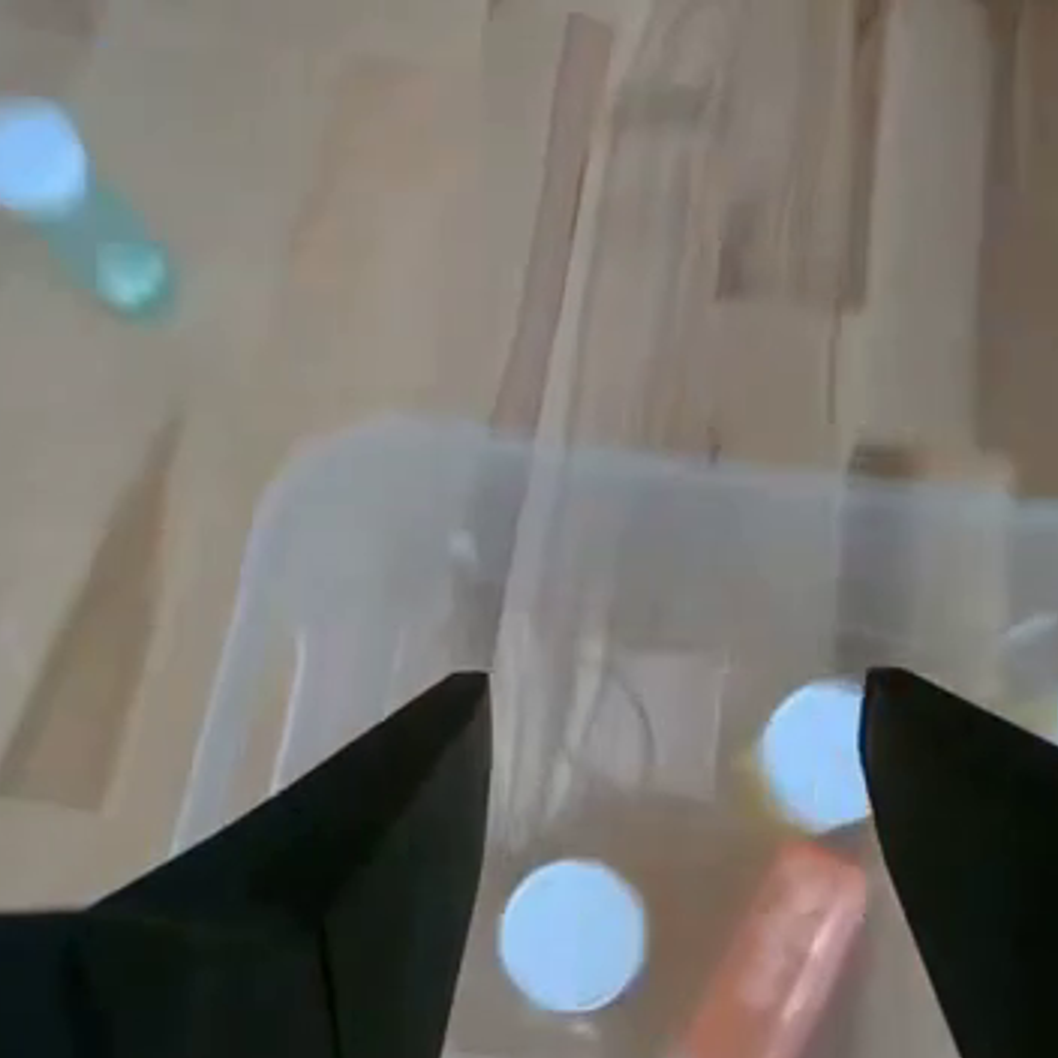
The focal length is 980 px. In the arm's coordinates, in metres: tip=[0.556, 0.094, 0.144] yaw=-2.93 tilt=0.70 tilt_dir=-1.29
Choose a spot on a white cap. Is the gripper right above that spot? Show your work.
White cap: pixel (572, 912)
Spot straight below the gripper: (674, 803)
Offset right in the image ≈ -0.019 m
Offset up in the image ≈ -0.023 m
Image right, in the arm's axes = (cos(yaw), sin(yaw)) = (cos(-2.93), sin(-2.93)) = (-0.978, -0.210)
Image up, in the arm's axes = (-sin(yaw), cos(yaw)) = (0.210, -0.978)
Move = offset right × image right + offset up × image up = -0.019 × (-0.978, -0.210) + (-0.023) × (0.210, -0.978) = (0.014, 0.026) m
Goal = tip + move = (0.556, 0.094) + (0.014, 0.026) = (0.570, 0.120) m
Length of the move = √(0.014² + 0.026²) = 0.030 m
Lined up (within 0.02 m)? 0.030 ≥ 0.02, so no
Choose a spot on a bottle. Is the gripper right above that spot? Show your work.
Bottle: pixel (25, 160)
Spot straight below the gripper: (674, 803)
Offset right in the image ≈ -0.155 m
Offset up in the image ≈ 0.146 m
Image right, in the arm's axes = (cos(yaw), sin(yaw)) = (cos(-2.93), sin(-2.93)) = (-0.978, -0.210)
Image up, in the arm's axes = (-sin(yaw), cos(yaw)) = (0.210, -0.978)
Move = offset right × image right + offset up × image up = -0.155 × (-0.978, -0.210) + 0.146 × (0.210, -0.978) = (0.182, -0.110) m
Goal = tip + move = (0.556, 0.094) + (0.182, -0.110) = (0.738, -0.016) m
Length of the move = √(0.182² + (-0.110)²) = 0.213 m
Lined up (within 0.02 m)? 0.213 ≥ 0.02, so no
